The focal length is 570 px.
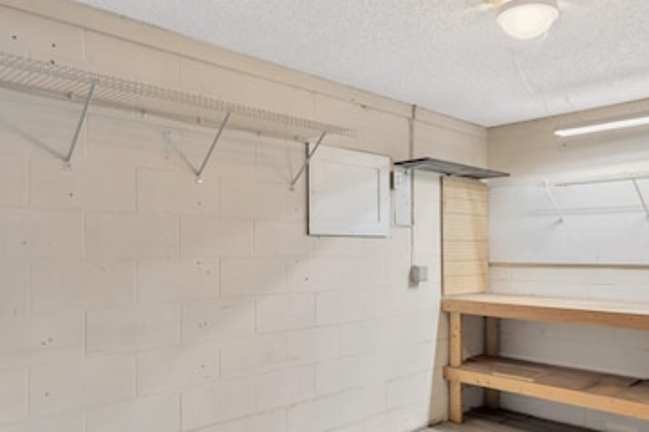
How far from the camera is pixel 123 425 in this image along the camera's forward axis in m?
2.62

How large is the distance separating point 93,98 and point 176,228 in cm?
68

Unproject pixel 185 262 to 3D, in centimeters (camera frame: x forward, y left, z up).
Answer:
(286, 67, -24)

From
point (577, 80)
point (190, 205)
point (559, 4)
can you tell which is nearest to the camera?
point (559, 4)

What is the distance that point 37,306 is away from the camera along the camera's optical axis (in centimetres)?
243

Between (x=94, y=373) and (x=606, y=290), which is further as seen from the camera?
(x=606, y=290)

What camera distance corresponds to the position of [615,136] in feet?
12.9

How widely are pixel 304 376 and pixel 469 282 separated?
180 centimetres

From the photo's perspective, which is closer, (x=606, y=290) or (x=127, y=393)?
(x=127, y=393)

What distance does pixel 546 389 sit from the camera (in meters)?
3.53

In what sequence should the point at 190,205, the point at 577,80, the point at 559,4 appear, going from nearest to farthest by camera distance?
the point at 559,4
the point at 190,205
the point at 577,80

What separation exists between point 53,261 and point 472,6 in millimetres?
2089

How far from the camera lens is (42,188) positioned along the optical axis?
2.48 m

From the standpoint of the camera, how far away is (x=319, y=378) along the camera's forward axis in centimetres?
341

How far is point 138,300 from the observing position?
8.82 feet

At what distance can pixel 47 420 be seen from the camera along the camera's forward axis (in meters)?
2.42

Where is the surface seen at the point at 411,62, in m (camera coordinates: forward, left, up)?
(3.23, -0.50, 0.86)

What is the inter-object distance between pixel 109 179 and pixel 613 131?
3.32m

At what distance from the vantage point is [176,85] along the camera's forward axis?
290 centimetres

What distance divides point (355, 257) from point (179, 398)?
4.62ft

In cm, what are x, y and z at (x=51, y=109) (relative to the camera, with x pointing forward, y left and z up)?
(253, 113, 44)

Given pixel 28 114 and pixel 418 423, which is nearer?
pixel 28 114

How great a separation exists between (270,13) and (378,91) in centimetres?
131
